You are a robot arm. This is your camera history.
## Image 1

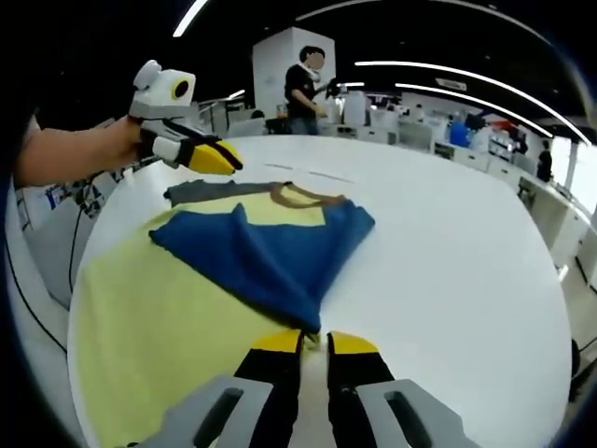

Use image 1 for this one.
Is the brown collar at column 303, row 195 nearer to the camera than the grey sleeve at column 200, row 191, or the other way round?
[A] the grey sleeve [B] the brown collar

[B] the brown collar

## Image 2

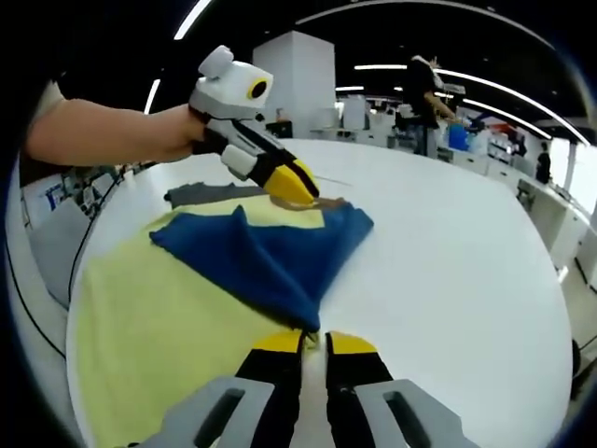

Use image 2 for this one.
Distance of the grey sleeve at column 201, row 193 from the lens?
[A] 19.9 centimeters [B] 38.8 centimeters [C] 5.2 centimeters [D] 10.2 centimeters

[B] 38.8 centimeters

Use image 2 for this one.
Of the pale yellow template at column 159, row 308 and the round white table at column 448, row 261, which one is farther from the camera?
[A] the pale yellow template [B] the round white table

[B] the round white table

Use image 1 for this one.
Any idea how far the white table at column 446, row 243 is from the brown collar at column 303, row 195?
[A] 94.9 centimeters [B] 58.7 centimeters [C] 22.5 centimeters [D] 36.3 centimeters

[C] 22.5 centimeters

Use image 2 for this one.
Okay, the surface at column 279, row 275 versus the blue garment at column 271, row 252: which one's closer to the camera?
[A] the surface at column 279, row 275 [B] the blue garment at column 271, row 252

[A] the surface at column 279, row 275

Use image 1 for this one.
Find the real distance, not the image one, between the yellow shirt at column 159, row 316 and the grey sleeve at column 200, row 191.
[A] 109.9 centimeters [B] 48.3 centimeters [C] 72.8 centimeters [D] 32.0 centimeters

[D] 32.0 centimeters

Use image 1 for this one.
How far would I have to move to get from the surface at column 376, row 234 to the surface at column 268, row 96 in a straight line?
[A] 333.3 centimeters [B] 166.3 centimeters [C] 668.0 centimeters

[A] 333.3 centimeters

